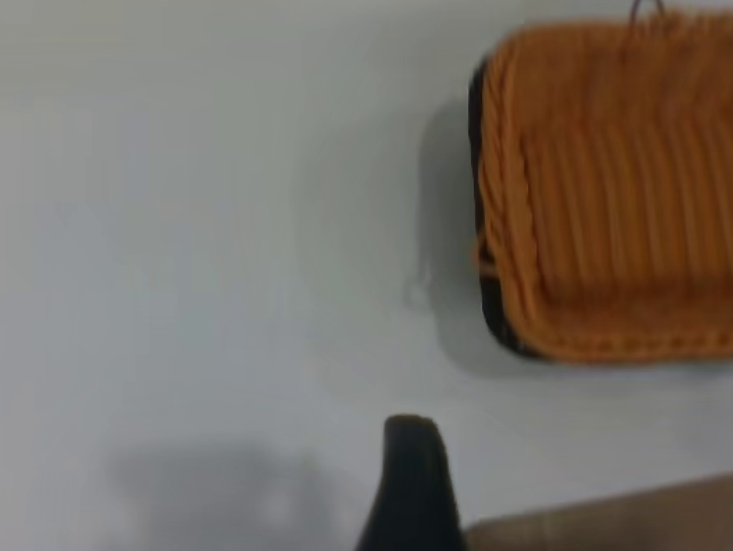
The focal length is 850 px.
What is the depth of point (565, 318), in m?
0.514
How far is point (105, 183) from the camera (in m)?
0.611
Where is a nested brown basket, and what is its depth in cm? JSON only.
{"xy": [622, 186], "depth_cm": 57.4}
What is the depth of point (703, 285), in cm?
55.9
